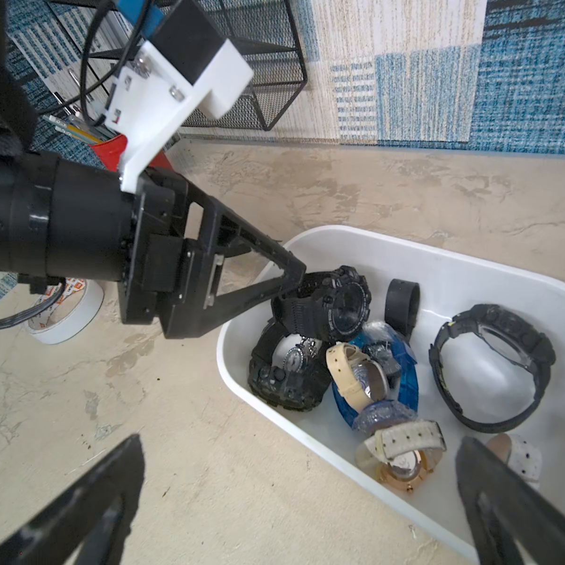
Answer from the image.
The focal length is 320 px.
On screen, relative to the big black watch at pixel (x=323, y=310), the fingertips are lower.
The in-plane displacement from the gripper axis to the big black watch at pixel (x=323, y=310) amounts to 1 cm to the right and 3 cm down.
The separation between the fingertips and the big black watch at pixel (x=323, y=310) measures 14 cm.
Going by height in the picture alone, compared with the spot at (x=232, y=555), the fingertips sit higher.
